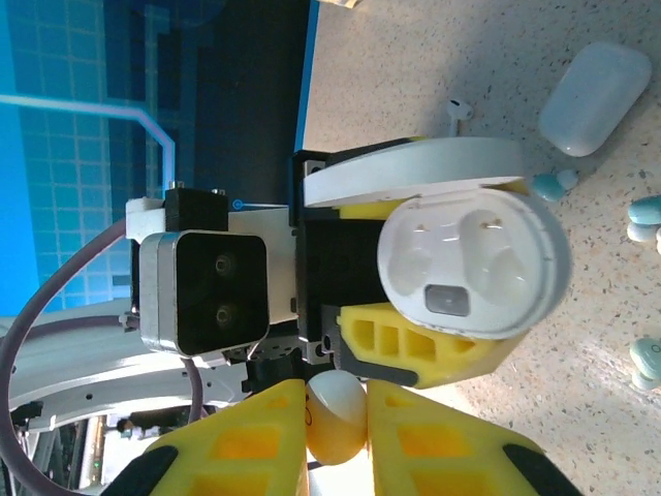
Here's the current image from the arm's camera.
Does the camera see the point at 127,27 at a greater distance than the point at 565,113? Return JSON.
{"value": true}
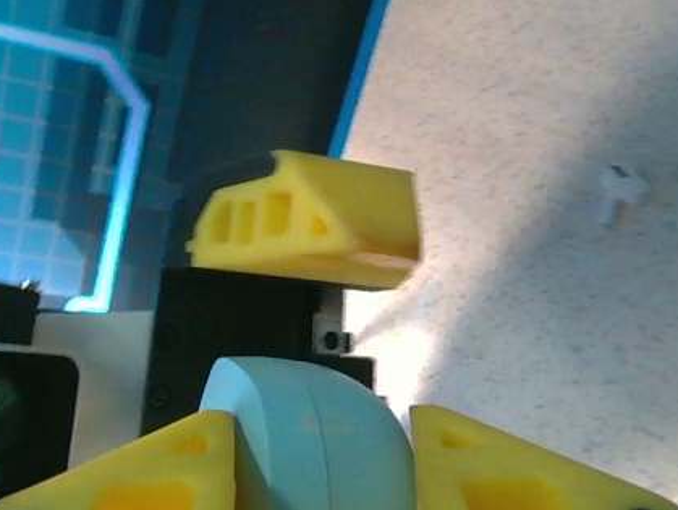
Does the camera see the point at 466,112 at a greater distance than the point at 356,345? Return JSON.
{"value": false}
